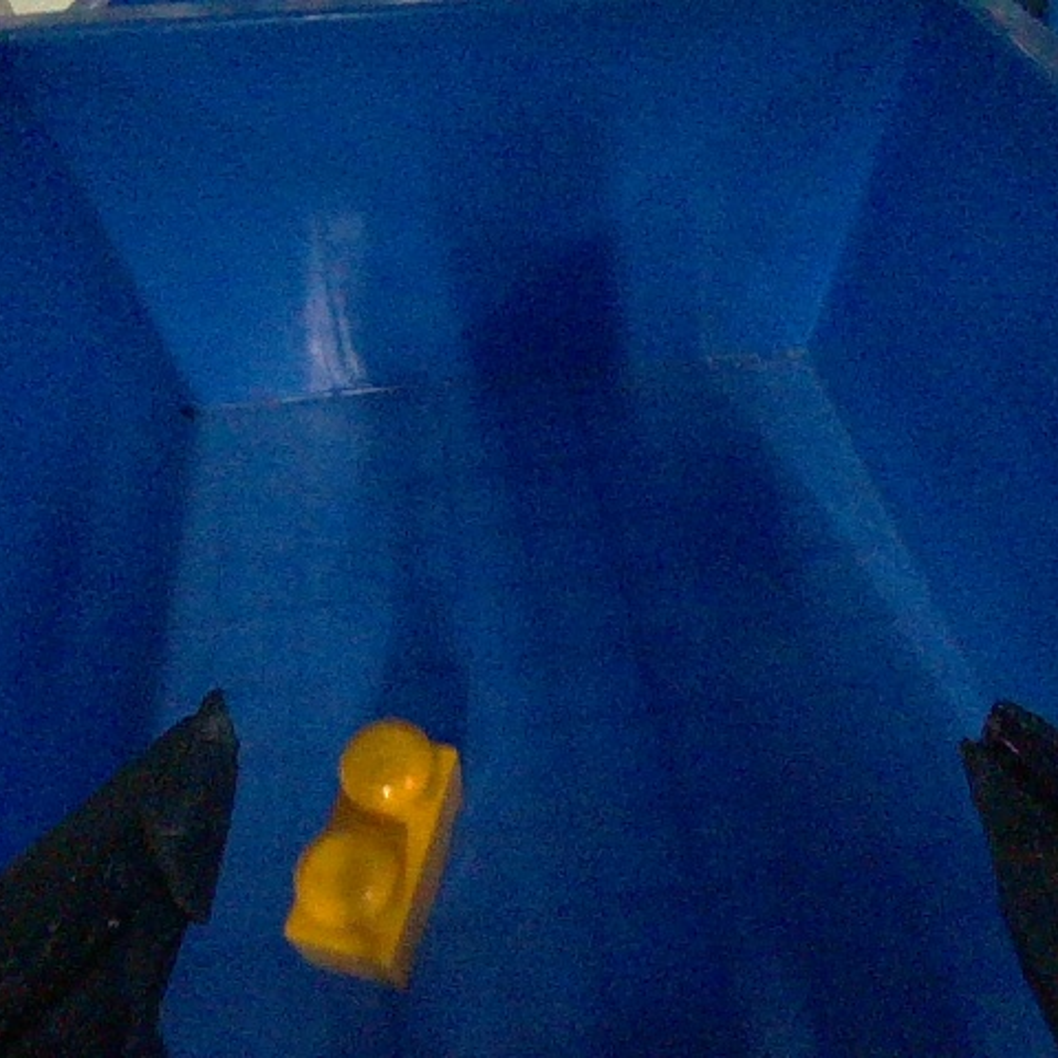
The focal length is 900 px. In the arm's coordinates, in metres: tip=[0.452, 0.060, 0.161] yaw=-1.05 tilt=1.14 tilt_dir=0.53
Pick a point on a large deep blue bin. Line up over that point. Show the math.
Large deep blue bin: at (671, 402)
Going straight down, the gripper lands at: (586, 1006)
Offset right in the picture ≈ 0.056 m
Offset up in the picture ≈ 0.261 m
Picture right, in the arm's axes = (cos(yaw), sin(yaw)) = (cos(-1.05), sin(-1.05)) = (0.498, -0.867)
Picture up, in the arm's axes = (-sin(yaw), cos(yaw)) = (0.867, 0.498)
Move = offset right · picture right + offset up · picture up = 0.056 · (0.498, -0.867) + 0.261 · (0.867, 0.498) = (0.254, 0.081) m
New position = tip + move = (0.452, 0.060) + (0.254, 0.081) = (0.706, 0.141) m
Distance to move = √(0.254² + 0.081²) = 0.267 m
Lined up already (within 0.02 m)? 0.267 ≥ 0.02, so no
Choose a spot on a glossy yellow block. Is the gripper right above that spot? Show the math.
Glossy yellow block: at (369, 876)
Going straight down, the gripper lands at: (586, 1006)
Offset right in the picture ≈ -0.057 m
Offset up in the picture ≈ 0.026 m
Picture right, in the arm's axes = (cos(yaw), sin(yaw)) = (cos(-1.05), sin(-1.05)) = (0.498, -0.867)
Picture up, in the arm's axes = (-sin(yaw), cos(yaw)) = (0.867, 0.498)
Move = offset right · picture right + offset up · picture up = -0.057 · (0.498, -0.867) + 0.026 · (0.867, 0.498) = (-0.006, 0.062) m
New position = tip + move = (0.452, 0.060) + (-0.006, 0.062) = (0.446, 0.122) m
Distance to move = √((-0.006)² + 0.062²) = 0.062 m
Lined up (within 0.02 m)? 0.062 ≥ 0.02, so no
